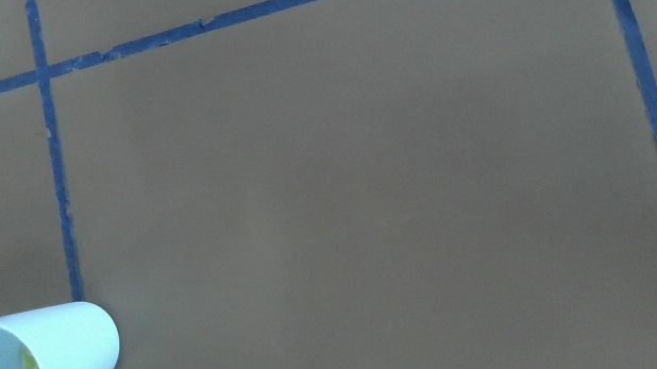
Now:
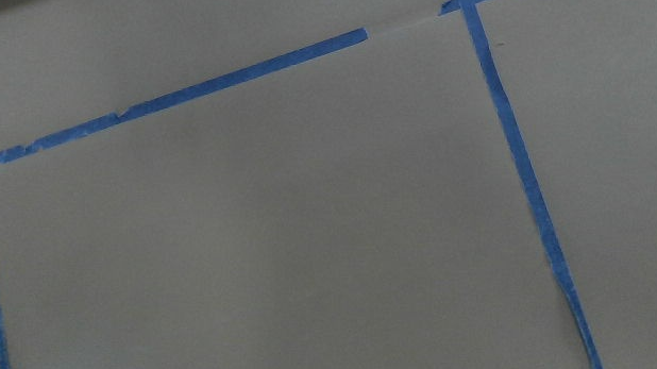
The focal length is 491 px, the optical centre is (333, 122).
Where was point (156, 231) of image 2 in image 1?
[240, 147]
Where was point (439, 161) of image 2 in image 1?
[555, 85]
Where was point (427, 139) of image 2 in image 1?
[543, 62]
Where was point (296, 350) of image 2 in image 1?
[386, 277]
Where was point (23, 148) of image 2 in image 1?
[101, 54]
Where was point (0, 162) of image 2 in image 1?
[75, 68]
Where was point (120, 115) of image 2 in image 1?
[205, 24]
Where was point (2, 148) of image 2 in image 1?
[78, 54]
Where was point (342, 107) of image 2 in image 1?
[449, 24]
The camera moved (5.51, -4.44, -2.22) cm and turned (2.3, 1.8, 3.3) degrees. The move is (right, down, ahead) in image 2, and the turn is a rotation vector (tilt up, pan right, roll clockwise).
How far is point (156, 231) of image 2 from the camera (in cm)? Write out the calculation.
Same point in image 1: (240, 147)
Lens distortion: small
Corrected for the turn = (240, 147) rotated by (-2.3, -1.8, -3.3) degrees = (226, 173)
Parallax in x = 226 − 156 = 70 px
Pixels from centre = 226 − 333 = -107 px
Depth = (focal length × move right − pixels from centre × move ahead) ÷ parallax = (491 × 5.51 − (-107) × (-2.22)) ÷ 70 = (2705.41 − 237.54) ÷ 70 = 2467.87 ÷ 70 = 35.3 cm
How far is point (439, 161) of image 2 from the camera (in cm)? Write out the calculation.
Same point in image 1: (555, 85)
Lens distortion: small
Corrected for the turn = (555, 85) rotated by (-2.3, -1.8, -3.3) degrees = (534, 93)
Parallax in x = 534 − 439 = 95 px
Pixels from centre = 534 − 333 = 201 px
Depth = (focal length × move right − pixels from centre × move ahead) ÷ parallax = (491 × 5.51 − 201 × (-2.22)) ÷ 95 = (2705.41 − (-446.22)) ÷ 95 = 3151.63 ÷ 95 = 33.2 cm
